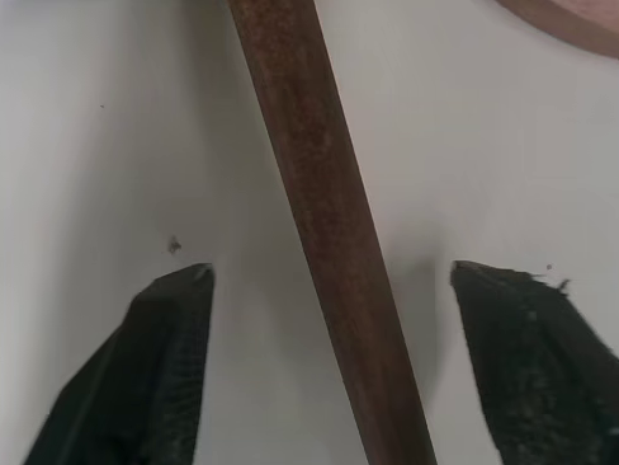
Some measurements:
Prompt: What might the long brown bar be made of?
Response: Wood or rusty metal

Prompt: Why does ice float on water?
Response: Ice is less dense than liquid water.

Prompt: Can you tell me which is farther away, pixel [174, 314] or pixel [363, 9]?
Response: Pixel [363, 9].

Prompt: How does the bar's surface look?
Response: Mottled, in shades of brown

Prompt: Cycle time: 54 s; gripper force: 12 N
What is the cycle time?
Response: 54 s

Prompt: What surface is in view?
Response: It is a plain, pale surface with a few small dark specks.

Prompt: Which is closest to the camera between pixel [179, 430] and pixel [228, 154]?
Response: Pixel [179, 430].

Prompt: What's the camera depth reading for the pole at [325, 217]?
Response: 9.0 centimeters.

